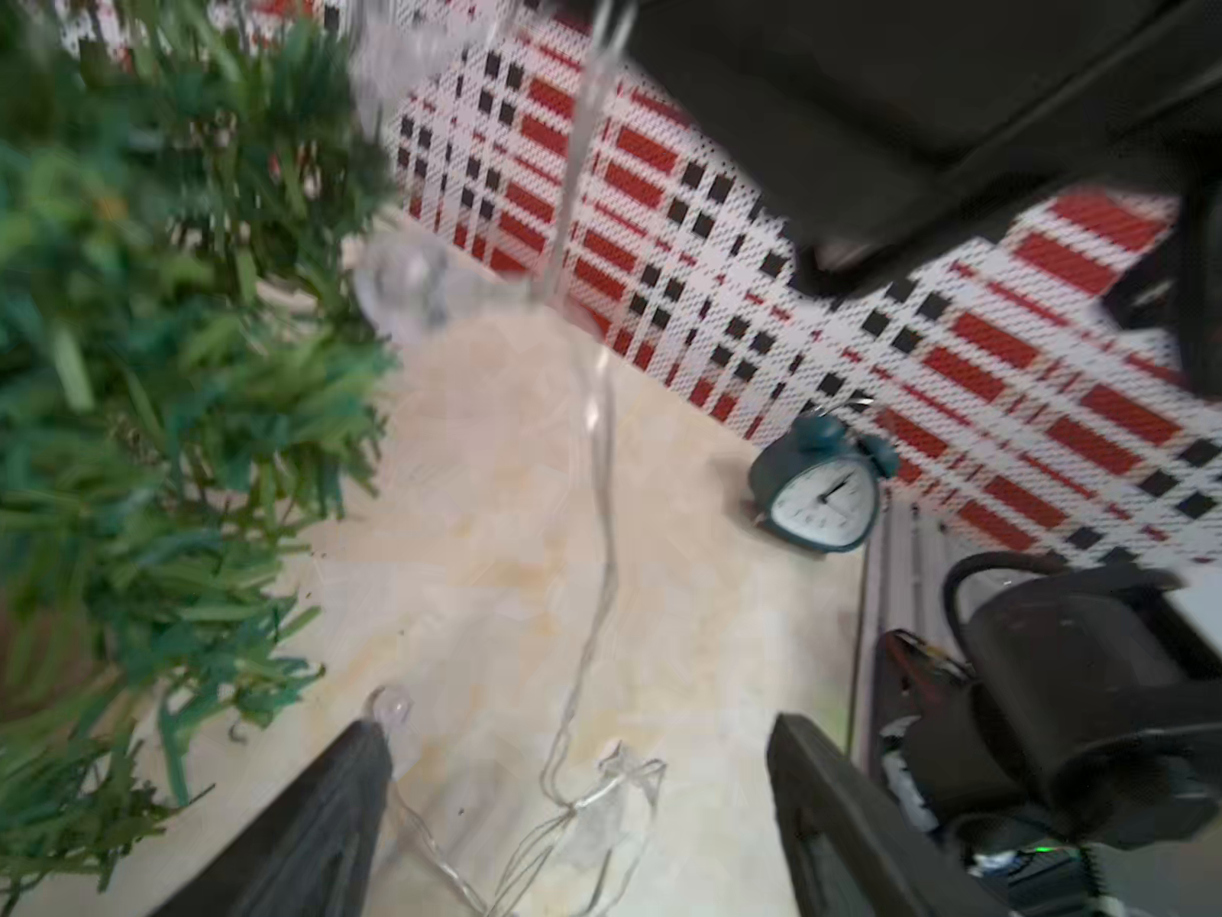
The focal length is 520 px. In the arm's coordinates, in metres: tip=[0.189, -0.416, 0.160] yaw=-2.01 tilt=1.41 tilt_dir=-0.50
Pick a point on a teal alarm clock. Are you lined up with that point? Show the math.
Teal alarm clock: pixel (819, 493)
Spot straight below the gripper: below the image
Gap right in the image ≈ 0.229 m
Gap up in the image ≈ 0.250 m
Image right, in the arm's axes = (cos(yaw), sin(yaw)) = (cos(-2.01), sin(-2.01)) = (-0.425, -0.905)
Image up, in the arm's axes = (-sin(yaw), cos(yaw)) = (0.905, -0.425)
Move = gap right * image right + gap up * image up = 0.229 * (-0.425, -0.905) + 0.250 * (0.905, -0.425) = (0.129, -0.313) m
New position = tip + move = (0.189, -0.416) + (0.129, -0.313) = (0.318, -0.729) m
Length of the move = sqrt(0.129^2 + (-0.313)^2) = 0.339 m
Lined up (within 0.02 m)? 0.339 >= 0.02, so no
